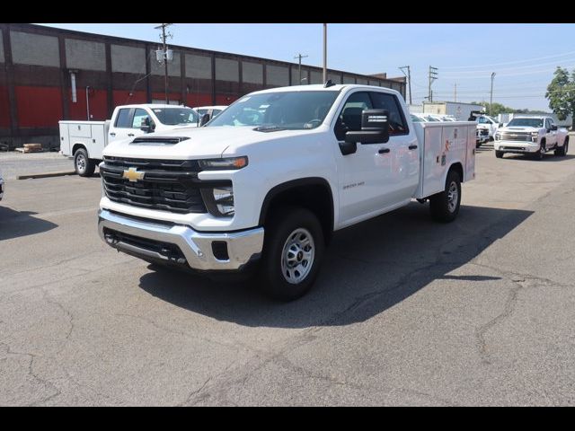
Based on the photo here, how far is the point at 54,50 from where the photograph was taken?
121 feet

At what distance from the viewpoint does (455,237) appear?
714 cm

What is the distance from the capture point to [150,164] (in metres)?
4.26

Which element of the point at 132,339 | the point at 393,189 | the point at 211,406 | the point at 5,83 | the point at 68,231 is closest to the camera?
the point at 211,406

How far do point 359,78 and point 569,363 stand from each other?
6695 centimetres

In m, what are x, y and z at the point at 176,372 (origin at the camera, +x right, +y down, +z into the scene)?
(-0.76, 1.07, 3.38)

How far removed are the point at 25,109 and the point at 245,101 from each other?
35.7 m

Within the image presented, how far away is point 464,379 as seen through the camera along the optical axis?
128 inches

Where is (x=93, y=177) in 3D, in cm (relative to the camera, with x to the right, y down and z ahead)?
(-591, -116, 1508)

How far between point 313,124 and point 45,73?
3759cm

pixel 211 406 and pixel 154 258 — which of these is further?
pixel 154 258

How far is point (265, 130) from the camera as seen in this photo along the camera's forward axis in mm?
4762

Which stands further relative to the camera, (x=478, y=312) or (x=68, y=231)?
(x=68, y=231)

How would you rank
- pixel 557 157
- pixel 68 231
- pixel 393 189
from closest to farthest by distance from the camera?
pixel 393 189 < pixel 68 231 < pixel 557 157

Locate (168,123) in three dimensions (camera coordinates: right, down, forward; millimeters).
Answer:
(-3166, -2449, 13148)

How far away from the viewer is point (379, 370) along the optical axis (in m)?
3.38

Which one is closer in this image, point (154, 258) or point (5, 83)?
point (154, 258)

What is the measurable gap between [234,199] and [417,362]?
6.01 feet

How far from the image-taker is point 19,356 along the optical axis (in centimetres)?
360

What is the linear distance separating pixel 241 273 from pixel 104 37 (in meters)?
41.5

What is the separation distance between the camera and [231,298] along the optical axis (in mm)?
4730

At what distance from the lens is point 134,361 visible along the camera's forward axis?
352 cm

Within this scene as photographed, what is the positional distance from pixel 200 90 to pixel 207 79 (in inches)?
58.2
